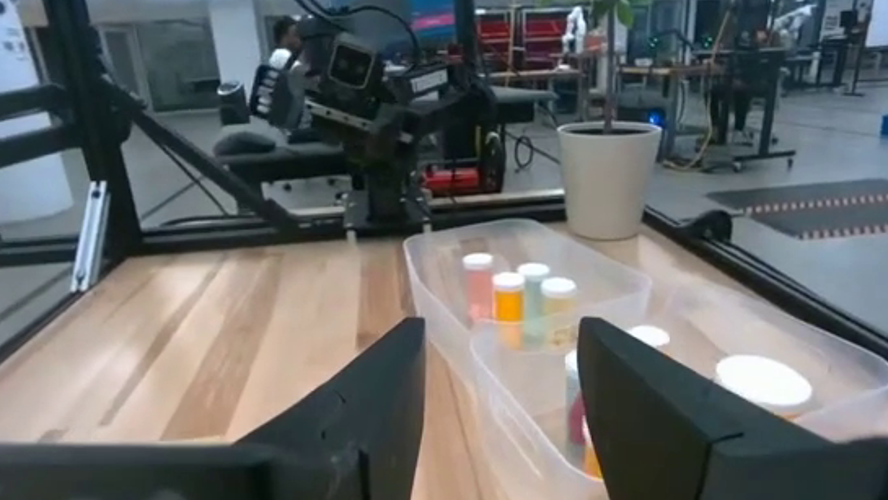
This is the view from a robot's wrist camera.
TCP vertical move in camera frame for the round white cap near [758, 378] - Down.
TCP approach distance the bottle near [556, 287] - 29.7 cm.
sideways offset of the round white cap near [758, 378] from fingertips - 16.5 cm to the right.
